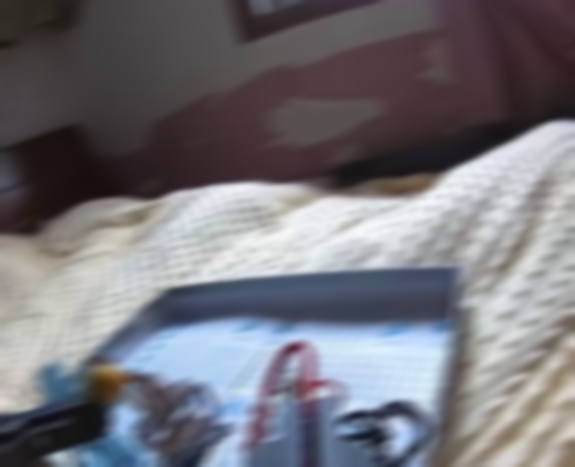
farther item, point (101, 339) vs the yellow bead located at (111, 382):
point (101, 339)
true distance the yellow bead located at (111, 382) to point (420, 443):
15 centimetres
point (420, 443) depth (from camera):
17 centimetres
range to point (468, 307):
28 centimetres
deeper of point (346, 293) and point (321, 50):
point (321, 50)
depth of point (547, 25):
80 centimetres
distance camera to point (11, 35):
123 centimetres
